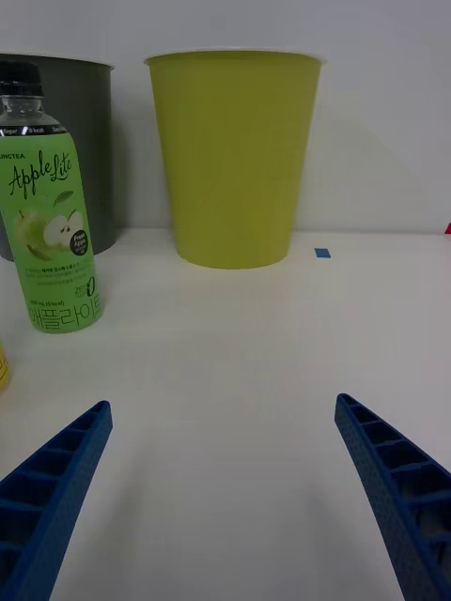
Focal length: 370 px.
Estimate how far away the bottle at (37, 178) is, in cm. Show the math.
Real span ≈ 20.4 cm
Edge pixels: (19, 62), (62, 332)
Apparent span = sqrt((62 - 19)^2 + (332 - 62)^2) = 273 px
Depth = focal length * real span / apparent span = 370 * 20.4 / 273 = 27.6 cm
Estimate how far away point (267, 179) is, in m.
0.41
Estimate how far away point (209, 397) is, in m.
0.26
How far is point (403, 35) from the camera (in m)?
0.47
